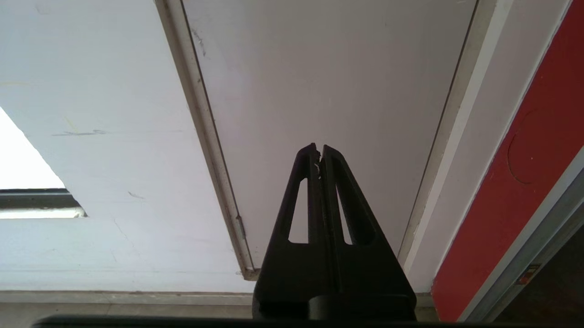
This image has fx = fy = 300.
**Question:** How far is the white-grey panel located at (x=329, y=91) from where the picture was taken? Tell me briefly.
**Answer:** Estimated at 60.5 cm.

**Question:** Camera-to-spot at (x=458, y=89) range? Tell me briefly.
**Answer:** It's about 59.0 cm away.

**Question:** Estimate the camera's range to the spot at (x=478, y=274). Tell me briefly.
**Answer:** Depth: 71.2 cm.

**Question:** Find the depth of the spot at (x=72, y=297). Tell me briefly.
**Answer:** 119.3 cm from the camera.

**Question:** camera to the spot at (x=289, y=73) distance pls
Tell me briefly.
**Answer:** The depth is 58.3 cm.

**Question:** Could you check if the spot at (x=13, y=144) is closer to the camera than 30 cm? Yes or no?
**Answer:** no

